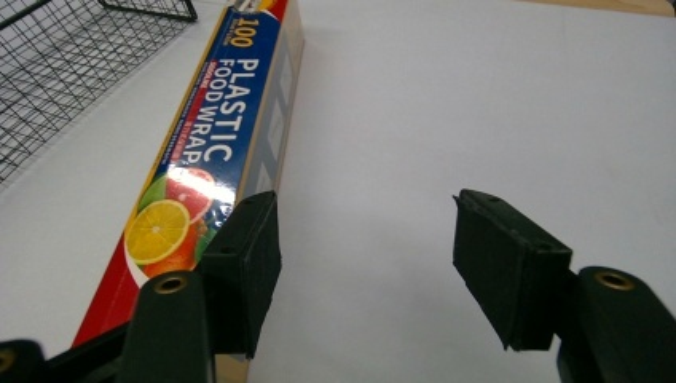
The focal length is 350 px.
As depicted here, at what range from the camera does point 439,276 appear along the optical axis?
191 millimetres

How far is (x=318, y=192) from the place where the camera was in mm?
230

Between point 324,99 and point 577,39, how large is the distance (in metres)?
0.230

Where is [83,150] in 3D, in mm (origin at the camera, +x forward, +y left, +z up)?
(270, 199, 32)

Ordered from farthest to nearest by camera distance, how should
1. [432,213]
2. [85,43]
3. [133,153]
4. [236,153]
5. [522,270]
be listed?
1. [85,43]
2. [133,153]
3. [432,213]
4. [236,153]
5. [522,270]

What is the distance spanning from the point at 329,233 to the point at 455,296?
7.9 cm

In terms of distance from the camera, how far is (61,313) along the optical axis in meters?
0.194

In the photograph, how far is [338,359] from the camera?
170 millimetres

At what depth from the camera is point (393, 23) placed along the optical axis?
13.55 inches

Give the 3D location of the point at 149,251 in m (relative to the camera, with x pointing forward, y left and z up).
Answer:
(0.147, 0.080, -0.026)

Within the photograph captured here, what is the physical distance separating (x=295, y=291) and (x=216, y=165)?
0.080 meters

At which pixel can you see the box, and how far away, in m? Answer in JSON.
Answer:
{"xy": [208, 150], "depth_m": 0.178}

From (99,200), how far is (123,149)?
4.7cm

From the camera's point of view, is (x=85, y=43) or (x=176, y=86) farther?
(x=85, y=43)

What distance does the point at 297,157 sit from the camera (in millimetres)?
249

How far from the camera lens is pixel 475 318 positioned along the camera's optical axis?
0.578ft

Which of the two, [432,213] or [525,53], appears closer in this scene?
[432,213]

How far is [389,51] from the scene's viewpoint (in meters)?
0.316
